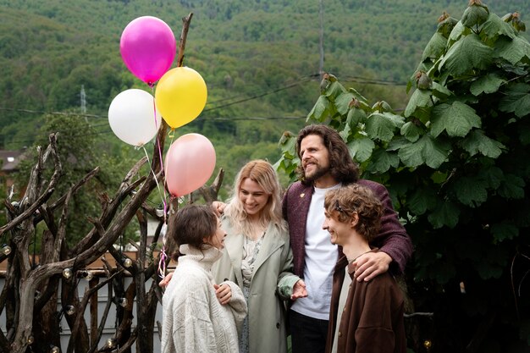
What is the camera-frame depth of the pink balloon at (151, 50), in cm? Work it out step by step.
Edges: (149, 15), (149, 85)
True span parallel to the image plane ≈ 34.2 cm
Span in pixels = 85 - 15 = 70 px
Focal length ≈ 680 px
Distance from the camera = focal length · true span / span in pixels = 680 · 34.2 / 70 = 332.2 cm
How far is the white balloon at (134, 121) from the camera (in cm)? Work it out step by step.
Edges: (134, 88), (134, 146)
True span parallel to the image plane ≈ 28.7 cm
Span in pixels = 146 - 88 = 58 px
Distance from the camera = focal length · true span / span in pixels = 680 · 28.7 / 58 = 336.5 cm
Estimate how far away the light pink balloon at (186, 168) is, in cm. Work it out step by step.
Edges: (189, 133), (189, 193)
True span parallel to the image plane ≈ 29.0 cm
Span in pixels = 193 - 133 = 60 px
Distance from the camera = focal length · true span / span in pixels = 680 · 29.0 / 60 = 328.7 cm
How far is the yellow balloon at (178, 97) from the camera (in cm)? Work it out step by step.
Edges: (180, 66), (180, 127)
True span parallel to the image plane ≈ 29.0 cm
Span in pixels = 127 - 66 = 61 px
Distance from the camera = focal length · true span / span in pixels = 680 · 29.0 / 61 = 323.3 cm
